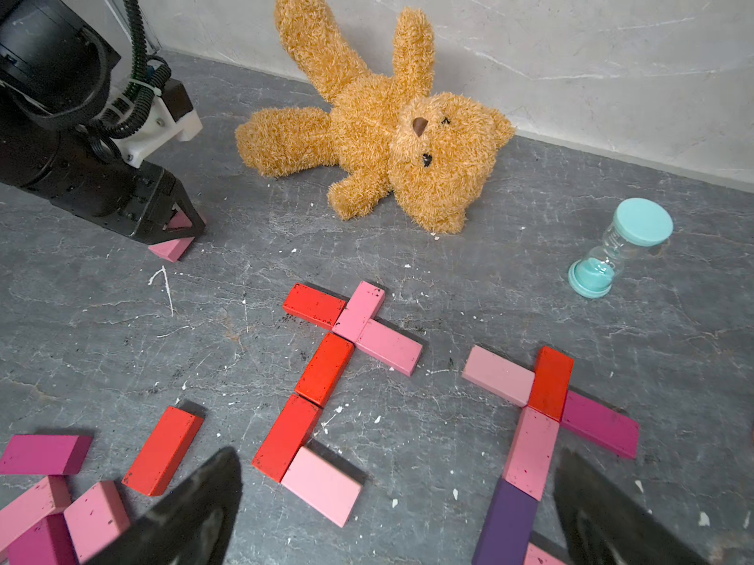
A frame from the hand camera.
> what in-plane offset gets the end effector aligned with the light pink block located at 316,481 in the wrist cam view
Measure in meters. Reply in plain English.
Needs 0.070 m left and 0.160 m down to point at the light pink block located at 316,481.
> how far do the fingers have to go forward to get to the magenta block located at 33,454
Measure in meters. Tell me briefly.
Around 0.116 m to go.
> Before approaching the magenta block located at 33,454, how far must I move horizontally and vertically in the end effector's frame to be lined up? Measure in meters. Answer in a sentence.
To line the gripper up with the magenta block located at 33,454 in its own frame, it should move 0.316 m left and 0.155 m down.
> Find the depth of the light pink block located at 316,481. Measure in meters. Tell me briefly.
Close to 0.255 m.
